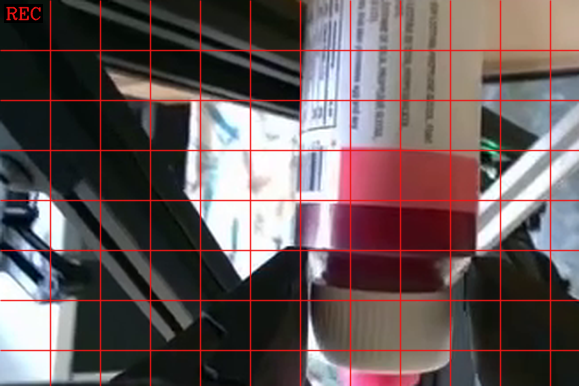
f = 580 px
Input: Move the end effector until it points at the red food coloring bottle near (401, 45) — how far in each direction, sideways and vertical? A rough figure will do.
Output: 0 cm to the right, then 4 cm up
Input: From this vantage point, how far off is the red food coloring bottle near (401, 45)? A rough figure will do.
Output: 10 cm
